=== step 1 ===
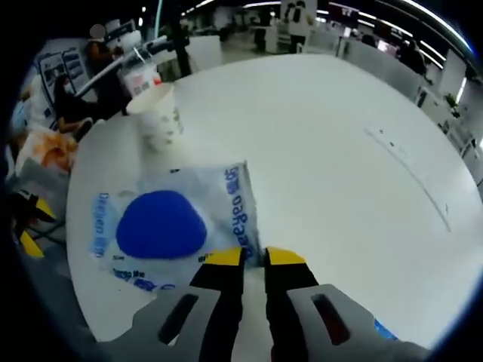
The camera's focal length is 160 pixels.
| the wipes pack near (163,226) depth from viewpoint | 13.2 centimeters |
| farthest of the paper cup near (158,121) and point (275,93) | Point (275,93) |
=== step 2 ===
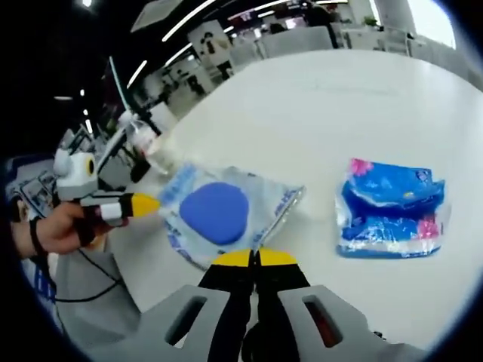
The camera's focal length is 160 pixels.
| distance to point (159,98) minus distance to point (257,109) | 357.7 centimeters |
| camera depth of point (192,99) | 393.1 centimeters |
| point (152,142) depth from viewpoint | 29.2 centimeters |
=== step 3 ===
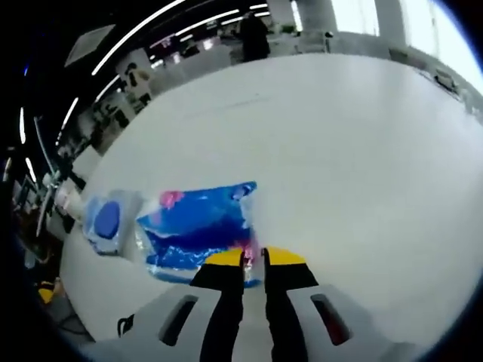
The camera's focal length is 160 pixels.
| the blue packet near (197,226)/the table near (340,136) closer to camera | The blue packet |
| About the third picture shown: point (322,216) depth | 13.6 centimeters |
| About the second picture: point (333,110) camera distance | 25.2 centimeters |
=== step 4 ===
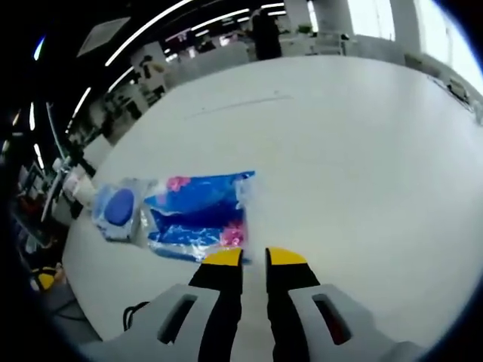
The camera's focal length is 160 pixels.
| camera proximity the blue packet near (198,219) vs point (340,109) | The blue packet near (198,219) |
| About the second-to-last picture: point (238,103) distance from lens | 34.0 centimeters |
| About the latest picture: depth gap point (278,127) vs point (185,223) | 8.9 centimeters |
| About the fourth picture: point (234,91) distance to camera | 43.2 centimeters |
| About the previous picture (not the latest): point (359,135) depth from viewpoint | 18.6 centimeters |
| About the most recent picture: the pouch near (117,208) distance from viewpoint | 21.4 centimeters |
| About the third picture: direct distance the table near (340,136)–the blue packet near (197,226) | 20.9 centimeters |
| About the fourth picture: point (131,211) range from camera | 20.4 centimeters |
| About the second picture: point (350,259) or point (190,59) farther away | Point (190,59) |
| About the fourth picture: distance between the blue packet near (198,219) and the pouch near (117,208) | 19.9 centimeters |
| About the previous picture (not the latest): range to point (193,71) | 83.8 centimeters |
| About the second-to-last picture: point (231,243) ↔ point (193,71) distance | 109.0 centimeters |
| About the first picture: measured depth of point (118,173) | 18.8 centimeters |
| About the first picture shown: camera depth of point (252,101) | 27.0 centimeters |
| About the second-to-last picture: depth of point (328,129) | 20.9 centimeters |
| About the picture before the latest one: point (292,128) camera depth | 22.9 centimeters |
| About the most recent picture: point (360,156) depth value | 16.8 centimeters |
